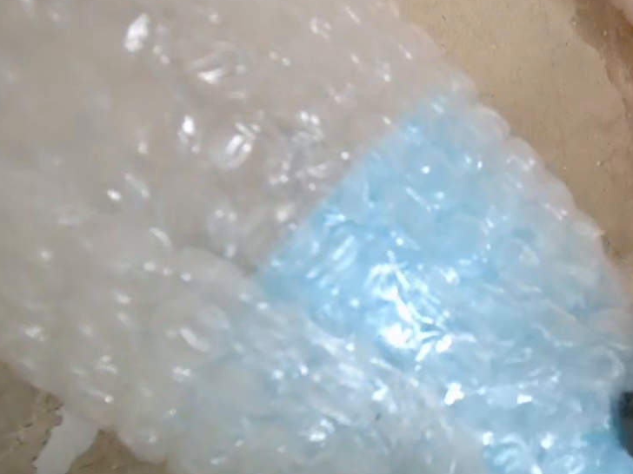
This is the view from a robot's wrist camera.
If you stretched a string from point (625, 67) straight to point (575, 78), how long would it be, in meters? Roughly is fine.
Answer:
roughly 0.03 meters
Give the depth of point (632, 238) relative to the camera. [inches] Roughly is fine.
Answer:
It's about 8 inches away.
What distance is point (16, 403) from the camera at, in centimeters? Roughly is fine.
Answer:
Approximately 15 centimeters.
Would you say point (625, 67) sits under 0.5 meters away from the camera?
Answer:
Yes.
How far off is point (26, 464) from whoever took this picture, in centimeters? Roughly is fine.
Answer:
14 centimeters.
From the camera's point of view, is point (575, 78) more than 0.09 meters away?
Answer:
Yes.
